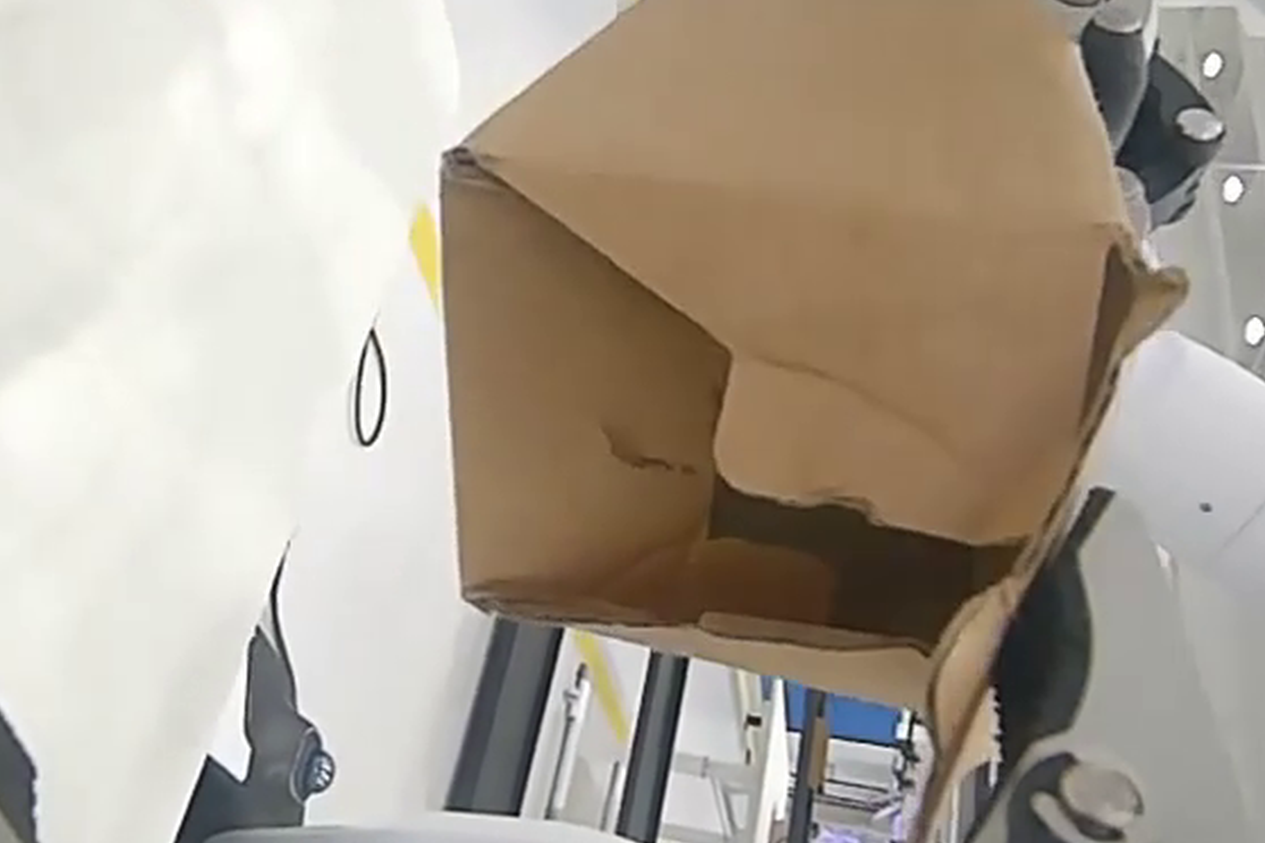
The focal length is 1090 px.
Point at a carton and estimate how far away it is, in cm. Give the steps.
Pixel: (792, 220)
Endpoints: (440, 205), (1107, 404)
Apparent span = √((1107 − 440)² + (404 − 205)²) = 696 px
Physical span ≈ 8.1 cm
Distance = focal length × physical span / apparent span = 1090 × 8.1 / 696 = 12.7 cm
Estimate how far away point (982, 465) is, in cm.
12.5
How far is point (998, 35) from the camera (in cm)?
17.0
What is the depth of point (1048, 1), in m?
0.209
